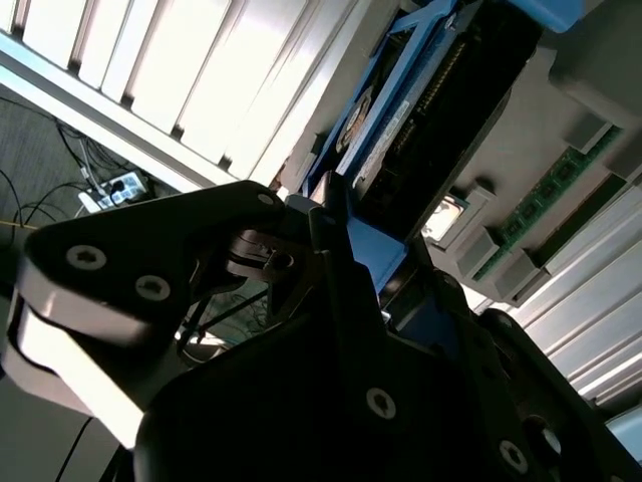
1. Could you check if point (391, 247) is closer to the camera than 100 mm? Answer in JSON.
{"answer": false}
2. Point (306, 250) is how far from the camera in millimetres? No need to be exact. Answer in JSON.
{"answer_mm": 110}
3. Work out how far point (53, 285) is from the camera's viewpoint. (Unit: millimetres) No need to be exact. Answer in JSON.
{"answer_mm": 62}
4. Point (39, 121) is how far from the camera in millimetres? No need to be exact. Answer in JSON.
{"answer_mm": 1149}
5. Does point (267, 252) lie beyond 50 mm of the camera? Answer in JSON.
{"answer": true}
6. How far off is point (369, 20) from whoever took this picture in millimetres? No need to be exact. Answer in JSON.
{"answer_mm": 237}
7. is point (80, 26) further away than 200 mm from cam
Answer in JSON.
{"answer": true}
